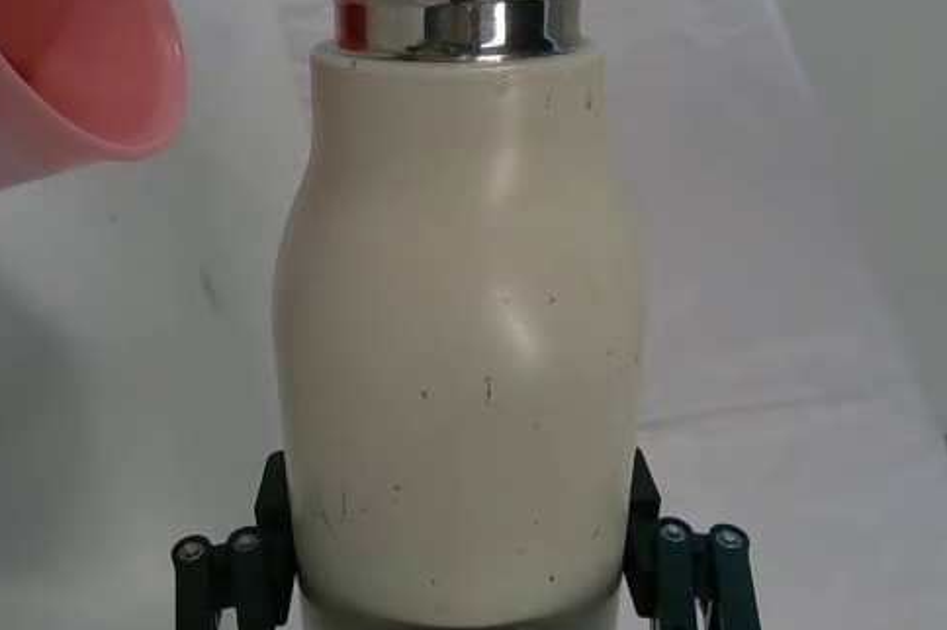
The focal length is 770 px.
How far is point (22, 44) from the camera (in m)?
0.169
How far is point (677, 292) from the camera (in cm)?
48.5
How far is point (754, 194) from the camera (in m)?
0.482
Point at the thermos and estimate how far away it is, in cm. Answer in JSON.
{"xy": [458, 351], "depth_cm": 11.3}
